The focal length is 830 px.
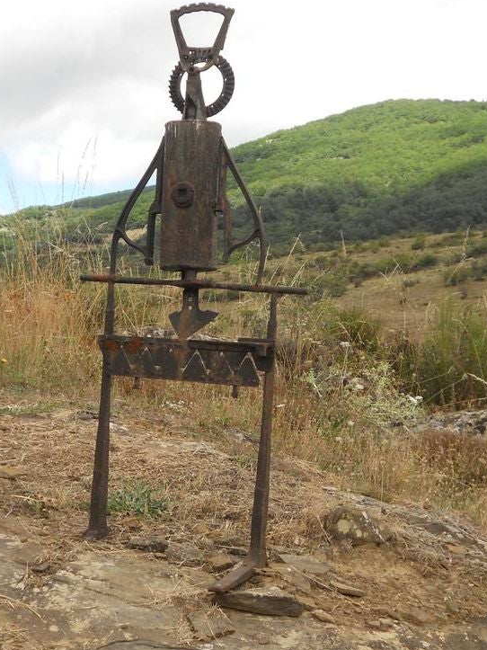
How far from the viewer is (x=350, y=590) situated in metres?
2.96

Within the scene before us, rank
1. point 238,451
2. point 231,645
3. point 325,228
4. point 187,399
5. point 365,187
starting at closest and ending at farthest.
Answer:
1. point 231,645
2. point 238,451
3. point 187,399
4. point 325,228
5. point 365,187

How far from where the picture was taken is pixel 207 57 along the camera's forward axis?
292 cm

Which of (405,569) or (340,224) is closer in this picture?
(405,569)

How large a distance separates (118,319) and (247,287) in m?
4.20

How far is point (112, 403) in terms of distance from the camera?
5230 millimetres

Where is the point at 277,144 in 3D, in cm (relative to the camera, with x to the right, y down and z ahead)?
(228, -1243, 5795)

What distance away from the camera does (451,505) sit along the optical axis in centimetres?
489

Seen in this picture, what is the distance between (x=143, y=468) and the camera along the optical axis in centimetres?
391

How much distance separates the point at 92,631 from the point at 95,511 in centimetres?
71

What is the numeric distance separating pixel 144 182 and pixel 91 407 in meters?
2.24

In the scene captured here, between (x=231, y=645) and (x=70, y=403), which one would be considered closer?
(x=231, y=645)

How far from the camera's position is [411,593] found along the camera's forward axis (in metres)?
3.07

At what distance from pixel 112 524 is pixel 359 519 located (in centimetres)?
101

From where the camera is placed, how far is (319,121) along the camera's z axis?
223ft

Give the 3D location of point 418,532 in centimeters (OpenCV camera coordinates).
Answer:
(76, 91, 362)

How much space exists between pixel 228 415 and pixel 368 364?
8.21 ft

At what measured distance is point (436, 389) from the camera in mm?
7854

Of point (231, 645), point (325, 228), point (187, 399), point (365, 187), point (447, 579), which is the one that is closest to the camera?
point (231, 645)

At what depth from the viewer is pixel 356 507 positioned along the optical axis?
138 inches

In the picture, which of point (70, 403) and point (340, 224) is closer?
point (70, 403)

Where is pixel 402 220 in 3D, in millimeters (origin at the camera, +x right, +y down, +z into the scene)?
(5860, -3823, 31116)

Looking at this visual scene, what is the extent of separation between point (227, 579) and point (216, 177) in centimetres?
139
